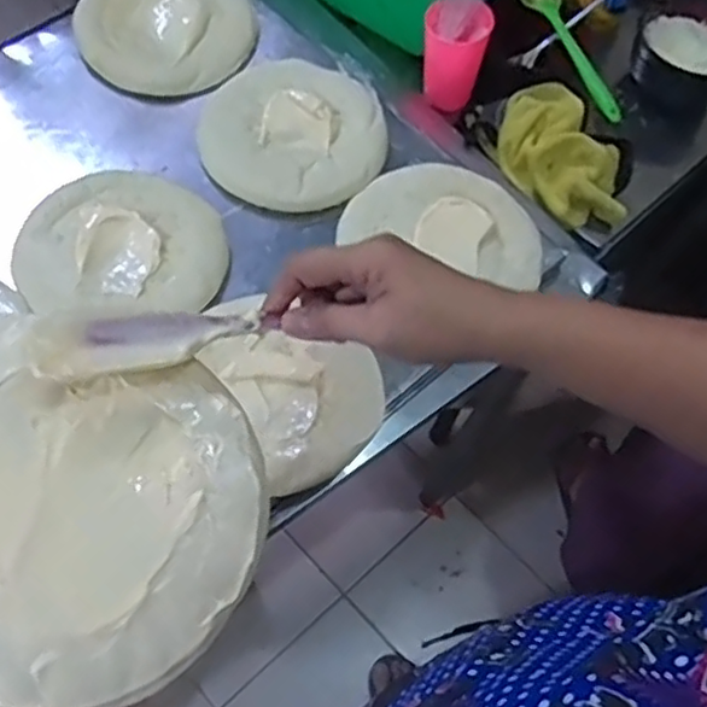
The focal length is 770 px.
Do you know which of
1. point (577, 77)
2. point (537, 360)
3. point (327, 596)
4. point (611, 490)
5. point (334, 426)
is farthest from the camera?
point (327, 596)

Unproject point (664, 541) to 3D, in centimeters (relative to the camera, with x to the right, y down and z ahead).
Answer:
(45.0, 27.5, 113.0)

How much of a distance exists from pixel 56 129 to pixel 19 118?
43 millimetres

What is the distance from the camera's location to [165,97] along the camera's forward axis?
888 mm

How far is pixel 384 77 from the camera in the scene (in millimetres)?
998

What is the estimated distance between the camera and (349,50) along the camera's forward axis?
1.01 meters

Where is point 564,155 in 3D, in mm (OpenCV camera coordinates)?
(239, -224, 925)

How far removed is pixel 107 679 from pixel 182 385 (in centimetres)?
15.3

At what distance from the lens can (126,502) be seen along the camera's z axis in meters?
0.38

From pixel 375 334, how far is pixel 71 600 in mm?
204

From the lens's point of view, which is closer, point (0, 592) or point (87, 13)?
point (0, 592)

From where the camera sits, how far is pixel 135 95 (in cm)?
88.5

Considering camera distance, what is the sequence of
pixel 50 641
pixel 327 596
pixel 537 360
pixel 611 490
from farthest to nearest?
1. pixel 327 596
2. pixel 611 490
3. pixel 537 360
4. pixel 50 641

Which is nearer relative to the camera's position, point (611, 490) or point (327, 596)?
point (611, 490)

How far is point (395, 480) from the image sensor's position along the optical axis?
1.54 meters

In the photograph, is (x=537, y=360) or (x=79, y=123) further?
(x=79, y=123)

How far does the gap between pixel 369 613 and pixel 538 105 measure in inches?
36.38

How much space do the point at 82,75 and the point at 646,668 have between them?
863 mm

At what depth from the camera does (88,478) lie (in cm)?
38.0

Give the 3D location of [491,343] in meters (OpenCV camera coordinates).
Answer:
(0.072, -0.004, 0.411)

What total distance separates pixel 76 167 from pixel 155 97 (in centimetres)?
12.9

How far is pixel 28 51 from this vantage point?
0.90 metres

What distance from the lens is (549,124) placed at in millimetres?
939
